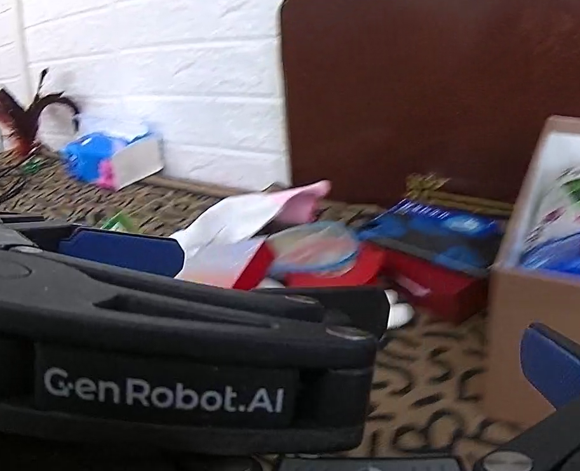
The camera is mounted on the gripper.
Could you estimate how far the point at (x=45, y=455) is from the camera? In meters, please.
Depth: 0.06m.
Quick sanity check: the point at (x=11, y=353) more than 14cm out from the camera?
no
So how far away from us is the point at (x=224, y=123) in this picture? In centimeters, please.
Around 64cm.
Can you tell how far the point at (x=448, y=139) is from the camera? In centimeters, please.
Estimated at 47cm.
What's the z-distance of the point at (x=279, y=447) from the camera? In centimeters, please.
It's 7cm away.
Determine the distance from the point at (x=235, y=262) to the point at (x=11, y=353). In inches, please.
Close to 11in.
